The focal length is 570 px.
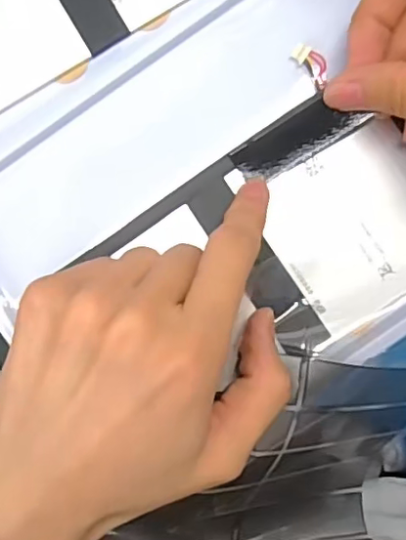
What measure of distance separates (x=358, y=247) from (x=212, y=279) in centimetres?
8.2

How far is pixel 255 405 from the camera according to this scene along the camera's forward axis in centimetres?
21.7

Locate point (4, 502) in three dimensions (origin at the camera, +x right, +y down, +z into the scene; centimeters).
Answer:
(-6.9, 8.0, 19.6)

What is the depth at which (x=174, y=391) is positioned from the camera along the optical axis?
0.183m

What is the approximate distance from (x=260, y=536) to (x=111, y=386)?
145mm

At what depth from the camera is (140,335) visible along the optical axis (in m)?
0.180

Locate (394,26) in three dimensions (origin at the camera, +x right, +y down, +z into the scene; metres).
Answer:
(0.076, -0.098, 0.229)

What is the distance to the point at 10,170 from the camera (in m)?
0.242

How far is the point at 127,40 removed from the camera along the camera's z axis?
0.243 meters

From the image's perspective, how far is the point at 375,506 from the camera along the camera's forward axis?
0.349 m

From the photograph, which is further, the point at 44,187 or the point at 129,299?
the point at 44,187

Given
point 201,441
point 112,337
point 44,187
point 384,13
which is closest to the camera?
point 112,337

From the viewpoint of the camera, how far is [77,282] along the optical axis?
0.196 metres

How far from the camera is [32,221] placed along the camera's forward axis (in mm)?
247

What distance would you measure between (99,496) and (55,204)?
4.85 inches

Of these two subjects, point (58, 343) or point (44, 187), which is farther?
point (44, 187)

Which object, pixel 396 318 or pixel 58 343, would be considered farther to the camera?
pixel 396 318

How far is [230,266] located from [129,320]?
1.63 inches

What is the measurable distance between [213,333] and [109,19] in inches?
5.81

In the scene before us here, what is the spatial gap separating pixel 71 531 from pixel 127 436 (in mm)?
41

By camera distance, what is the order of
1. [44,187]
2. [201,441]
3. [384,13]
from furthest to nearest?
[44,187]
[384,13]
[201,441]

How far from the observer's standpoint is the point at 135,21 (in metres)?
0.242

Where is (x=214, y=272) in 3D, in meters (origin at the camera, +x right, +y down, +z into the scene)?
(0.003, 0.001, 0.197)
